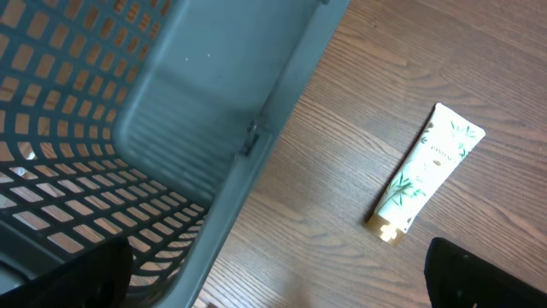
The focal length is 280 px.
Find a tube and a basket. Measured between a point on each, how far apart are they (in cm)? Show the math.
Tube: pixel (450, 136), depth ≈ 39.0 cm
Basket: pixel (152, 85), depth ≈ 46.3 cm
Offset across the image ≈ 46.3 cm
Depth offset = 46.3 - 39.0 = 7.3 cm
Total distance = √(offset across the image² + depth offset²) = √(46.3² + 7.3²) = 46.9 cm
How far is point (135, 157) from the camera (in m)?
0.460
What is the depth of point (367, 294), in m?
0.415
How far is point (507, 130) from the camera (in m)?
0.398
